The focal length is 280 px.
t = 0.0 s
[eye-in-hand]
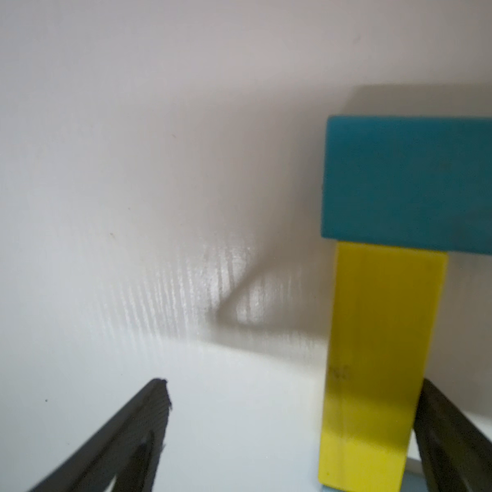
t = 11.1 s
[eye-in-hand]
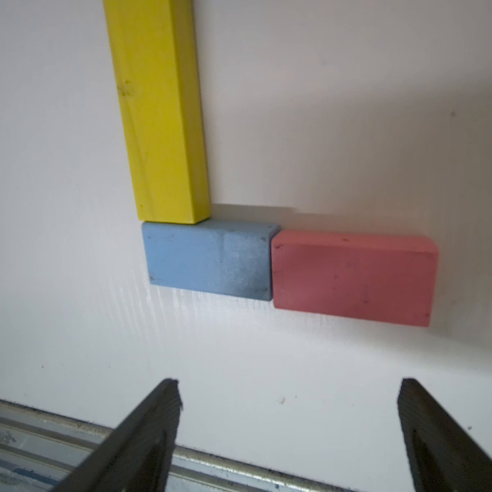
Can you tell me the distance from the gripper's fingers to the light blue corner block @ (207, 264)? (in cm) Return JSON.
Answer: {"estimate_cm": 6.0}
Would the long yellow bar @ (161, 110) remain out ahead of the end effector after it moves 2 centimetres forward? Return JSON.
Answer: {"estimate": true}
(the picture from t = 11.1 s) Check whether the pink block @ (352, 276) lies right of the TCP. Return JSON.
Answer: {"estimate": true}
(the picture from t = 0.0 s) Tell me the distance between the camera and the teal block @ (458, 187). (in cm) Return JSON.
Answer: {"estimate_cm": 6.8}
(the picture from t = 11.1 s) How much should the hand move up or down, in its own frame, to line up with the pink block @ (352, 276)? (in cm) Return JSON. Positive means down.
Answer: {"down_cm": -3.0}
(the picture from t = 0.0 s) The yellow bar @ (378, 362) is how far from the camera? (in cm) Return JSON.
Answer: {"estimate_cm": 8.7}
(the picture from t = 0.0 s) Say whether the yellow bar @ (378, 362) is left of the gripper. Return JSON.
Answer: {"estimate": false}
